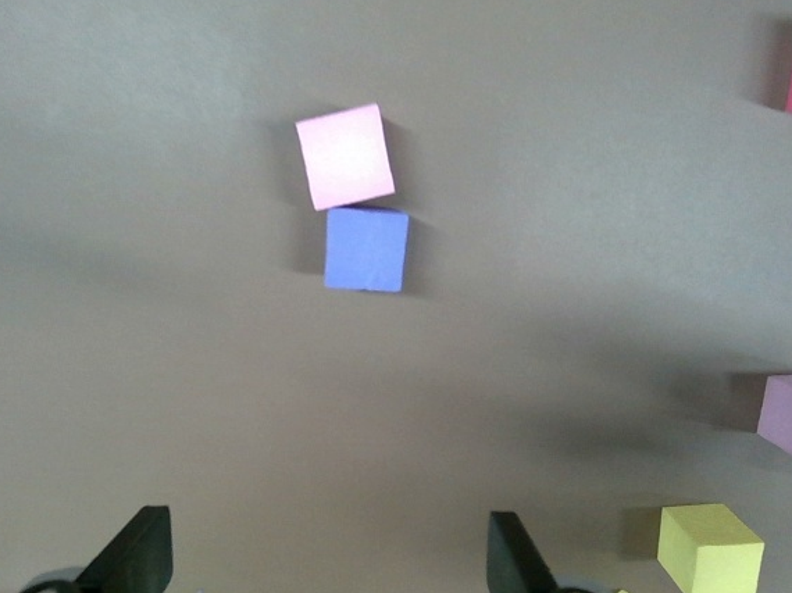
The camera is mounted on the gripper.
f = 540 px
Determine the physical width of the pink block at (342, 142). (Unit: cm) 5.7 centimeters
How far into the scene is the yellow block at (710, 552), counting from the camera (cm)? 48.2 centimeters
